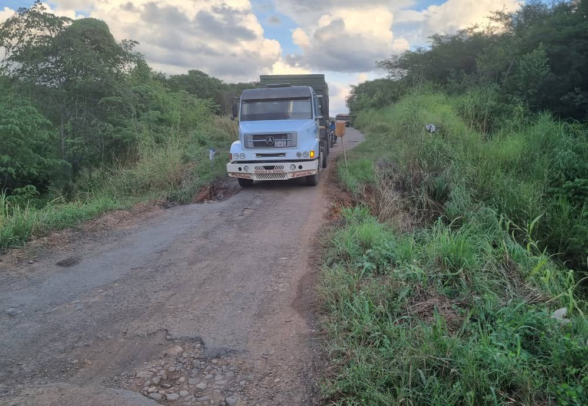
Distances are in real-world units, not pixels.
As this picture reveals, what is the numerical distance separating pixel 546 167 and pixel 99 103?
44.7ft

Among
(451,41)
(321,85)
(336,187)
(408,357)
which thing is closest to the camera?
(408,357)

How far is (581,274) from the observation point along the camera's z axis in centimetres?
731

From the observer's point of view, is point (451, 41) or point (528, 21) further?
point (451, 41)

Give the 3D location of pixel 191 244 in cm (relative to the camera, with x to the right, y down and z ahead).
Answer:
(-165, 67, 669)

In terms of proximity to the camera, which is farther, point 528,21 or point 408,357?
point 528,21

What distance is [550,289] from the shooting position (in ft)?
15.6

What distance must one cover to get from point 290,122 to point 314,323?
7021 mm

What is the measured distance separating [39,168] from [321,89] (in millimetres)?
10191

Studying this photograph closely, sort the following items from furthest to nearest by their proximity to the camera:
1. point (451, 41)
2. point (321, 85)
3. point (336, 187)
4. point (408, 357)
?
point (451, 41) → point (321, 85) → point (336, 187) → point (408, 357)

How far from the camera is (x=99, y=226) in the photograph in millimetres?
7613

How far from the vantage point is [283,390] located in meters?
3.29

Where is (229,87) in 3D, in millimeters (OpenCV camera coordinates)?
(-7709, -13798, 49406)

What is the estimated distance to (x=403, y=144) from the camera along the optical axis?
35.6 feet

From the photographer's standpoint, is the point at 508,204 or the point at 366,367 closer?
the point at 366,367

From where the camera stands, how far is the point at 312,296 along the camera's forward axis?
475 cm

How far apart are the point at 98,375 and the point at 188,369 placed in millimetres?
721

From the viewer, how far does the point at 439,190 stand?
8.75 m

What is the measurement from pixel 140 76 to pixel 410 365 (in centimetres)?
1999

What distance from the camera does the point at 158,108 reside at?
19.7 m

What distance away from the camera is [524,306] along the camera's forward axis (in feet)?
13.3

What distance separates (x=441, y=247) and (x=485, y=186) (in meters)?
4.56

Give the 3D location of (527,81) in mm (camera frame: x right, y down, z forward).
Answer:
(7647, -4003, 13570)
